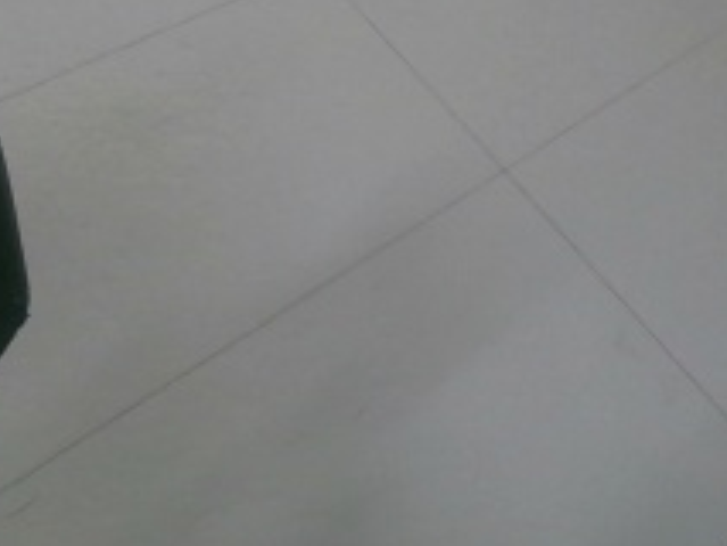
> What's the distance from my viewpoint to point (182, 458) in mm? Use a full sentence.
The distance between the lens and point (182, 458) is 165 millimeters.
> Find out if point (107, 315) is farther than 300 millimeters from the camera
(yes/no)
no
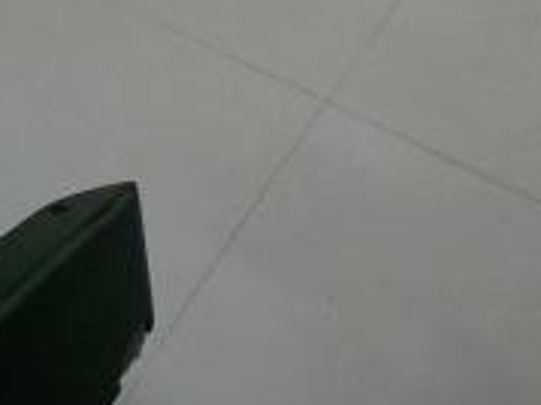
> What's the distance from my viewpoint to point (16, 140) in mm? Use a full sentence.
The distance between the lens and point (16, 140) is 229 millimeters.
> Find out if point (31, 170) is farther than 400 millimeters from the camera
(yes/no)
no
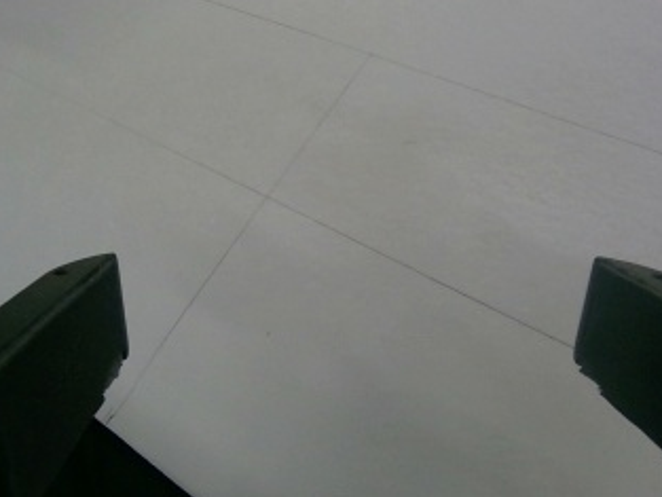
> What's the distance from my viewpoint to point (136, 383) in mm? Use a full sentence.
The distance between the lens and point (136, 383) is 171 millimeters.
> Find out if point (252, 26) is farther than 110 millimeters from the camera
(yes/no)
yes
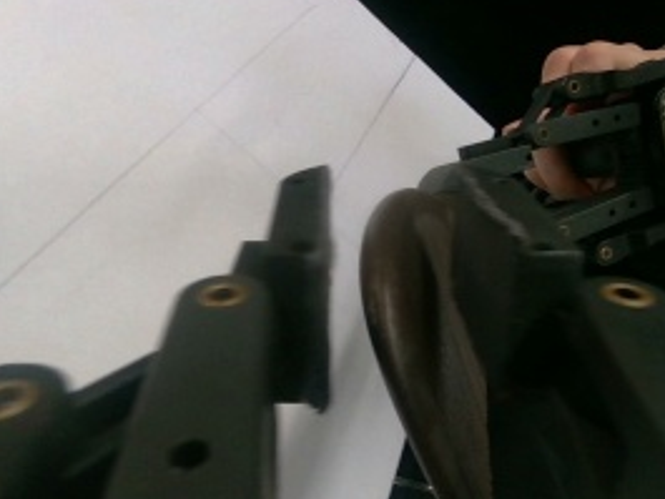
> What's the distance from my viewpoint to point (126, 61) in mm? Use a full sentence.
The distance between the lens and point (126, 61) is 306 millimeters.
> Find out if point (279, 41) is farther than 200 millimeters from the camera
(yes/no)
yes
